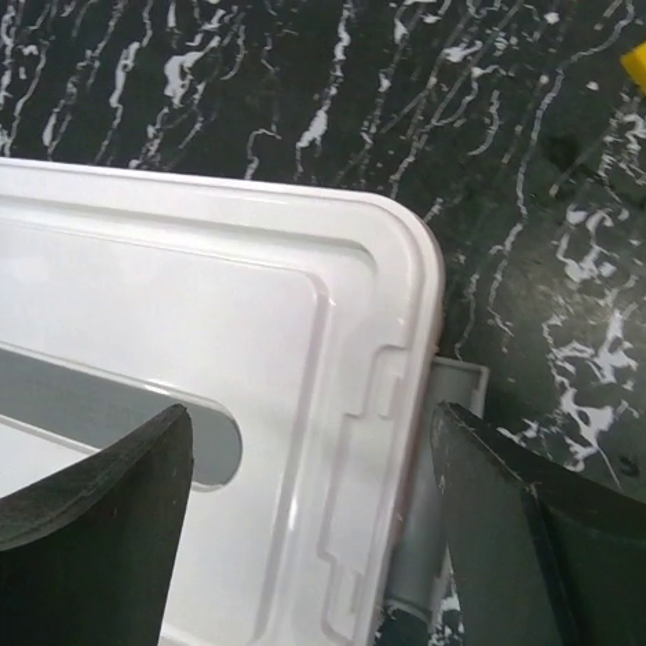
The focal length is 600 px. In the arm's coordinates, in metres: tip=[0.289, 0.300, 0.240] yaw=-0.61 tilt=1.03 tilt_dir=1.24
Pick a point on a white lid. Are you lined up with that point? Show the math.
White lid: pixel (236, 296)
Where the gripper would land if it went straight down: (377, 402)
Offset right in the image ≈ -0.058 m
Offset up in the image ≈ 0.043 m
Image right, in the arm's axes = (cos(yaw), sin(yaw)) = (cos(-0.61), sin(-0.61)) = (0.820, -0.573)
Image up, in the arm's axes = (-sin(yaw), cos(yaw)) = (0.573, 0.820)
Move = offset right * image right + offset up * image up = -0.058 * (0.820, -0.573) + 0.043 * (0.573, 0.820) = (-0.023, 0.068) m
New position = tip + move = (0.289, 0.300) + (-0.023, 0.068) = (0.266, 0.368) m
Distance to move = sqrt((-0.023)^2 + 0.068^2) = 0.072 m
Lined up (within 0.02 m)? 0.072 >= 0.02, so no
